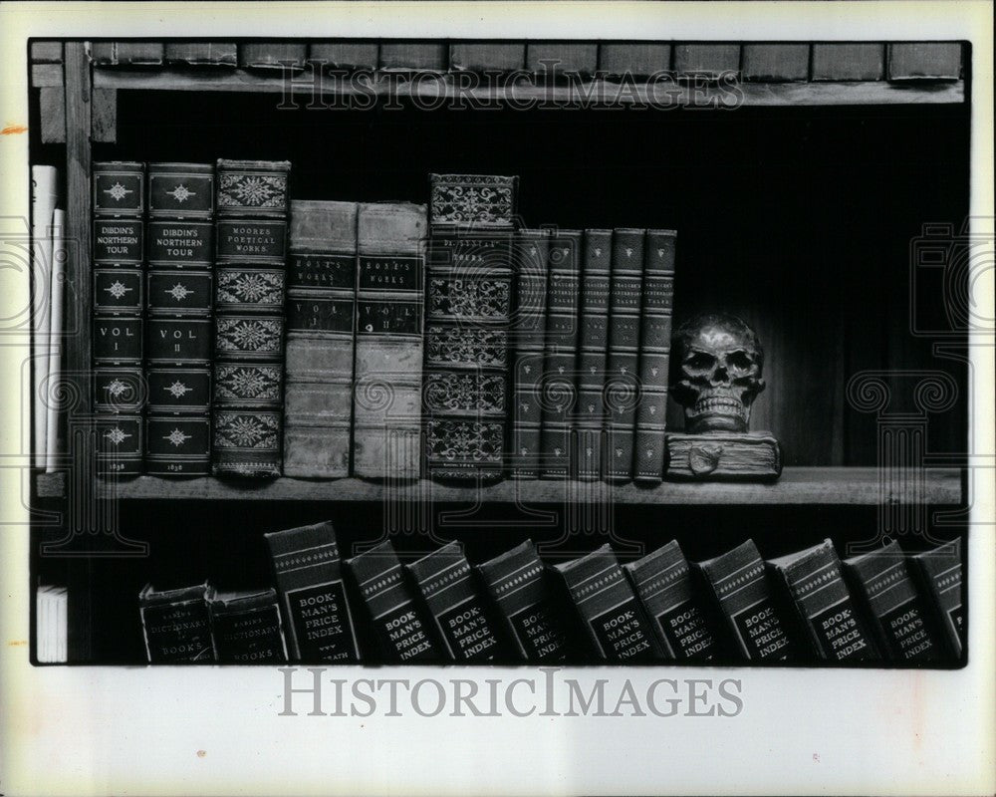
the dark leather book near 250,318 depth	1.096 m
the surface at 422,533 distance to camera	1.130 m
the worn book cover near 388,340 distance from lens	1.103 m
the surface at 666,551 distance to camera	1.150 m
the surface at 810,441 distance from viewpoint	1.214 m
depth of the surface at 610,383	1.116 m
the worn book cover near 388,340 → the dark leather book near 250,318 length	0.106 m
